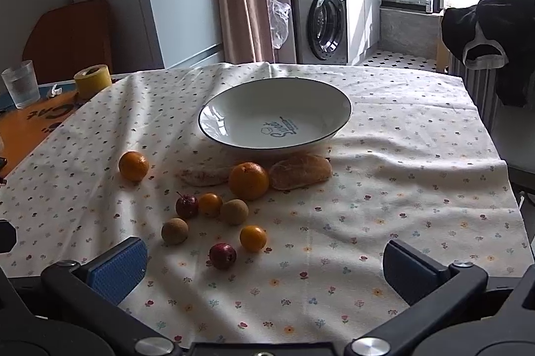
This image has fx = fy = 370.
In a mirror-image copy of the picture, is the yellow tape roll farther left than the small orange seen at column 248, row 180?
no
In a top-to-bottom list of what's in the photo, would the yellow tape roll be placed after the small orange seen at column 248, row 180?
no
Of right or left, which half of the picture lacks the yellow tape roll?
right
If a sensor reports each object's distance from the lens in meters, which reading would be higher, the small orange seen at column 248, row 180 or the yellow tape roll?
the yellow tape roll
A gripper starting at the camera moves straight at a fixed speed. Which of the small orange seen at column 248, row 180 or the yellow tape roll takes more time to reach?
the yellow tape roll
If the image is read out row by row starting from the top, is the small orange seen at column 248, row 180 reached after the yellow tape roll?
yes
